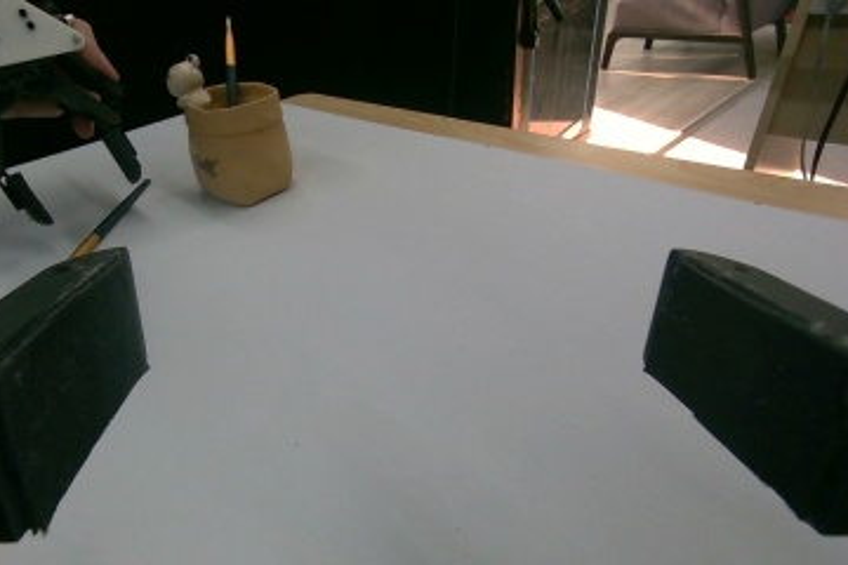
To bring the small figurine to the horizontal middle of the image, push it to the right.
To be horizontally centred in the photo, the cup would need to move right.
